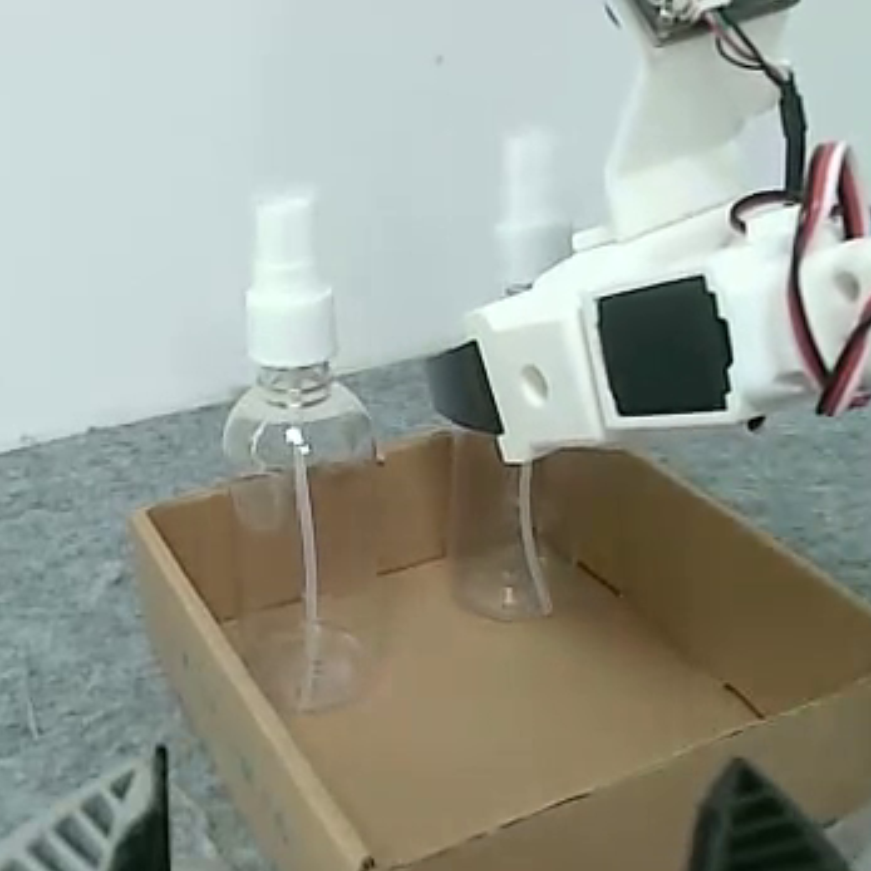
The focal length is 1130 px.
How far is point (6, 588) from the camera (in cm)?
40.7
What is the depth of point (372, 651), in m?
0.36
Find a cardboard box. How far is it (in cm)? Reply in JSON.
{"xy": [422, 801], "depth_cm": 31.4}
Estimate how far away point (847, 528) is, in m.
0.41
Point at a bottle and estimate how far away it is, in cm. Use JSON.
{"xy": [299, 432], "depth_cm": 30.1}
